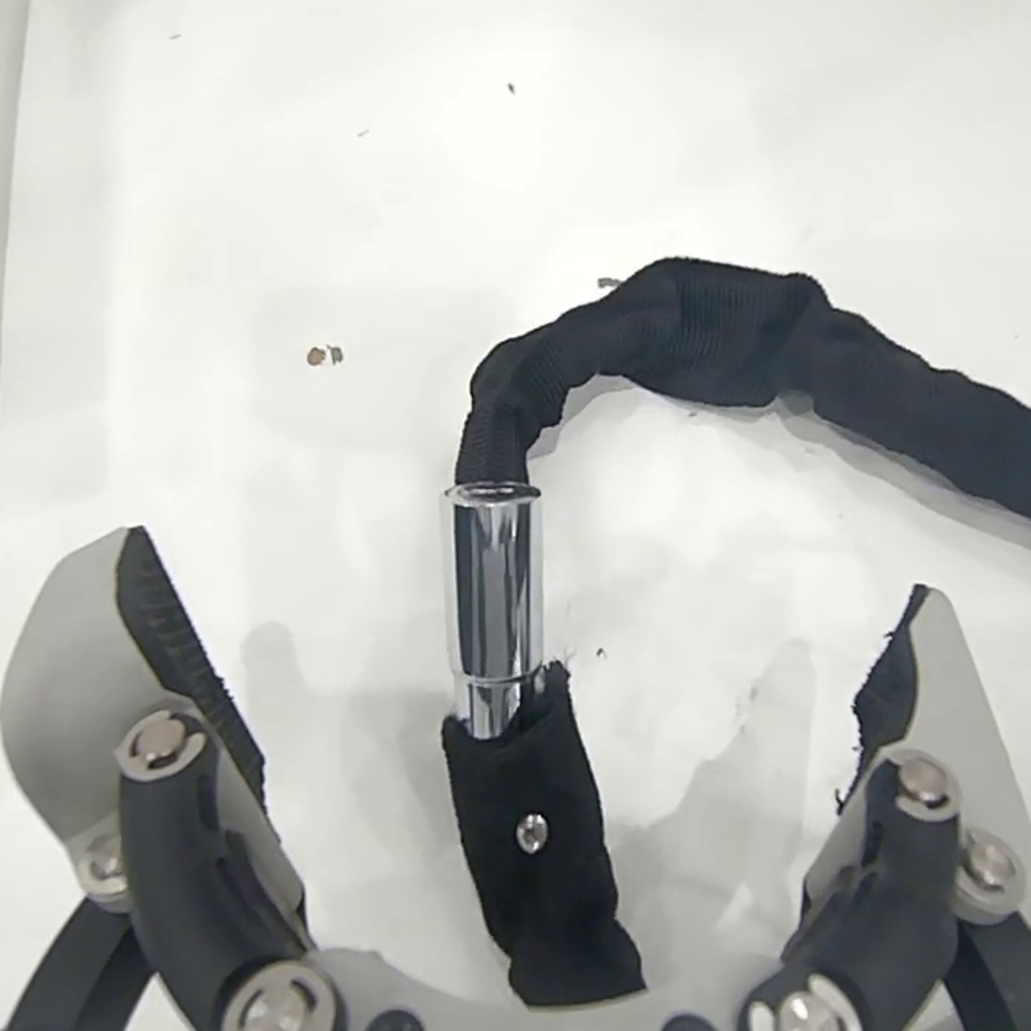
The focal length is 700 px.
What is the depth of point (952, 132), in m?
0.205
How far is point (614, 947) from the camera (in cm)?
13.2
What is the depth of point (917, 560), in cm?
16.6
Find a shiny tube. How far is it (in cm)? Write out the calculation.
Location: (492, 524)
Endpoints: (446, 611), (540, 609)
Size in the image = √((540 − 446)² + (611 − 609)²) = 94 px
Physical size ≈ 1.7 cm
Depth = focal length × physical size ÷ size in the image = 700 × 1.7 ÷ 94 = 12.7 cm
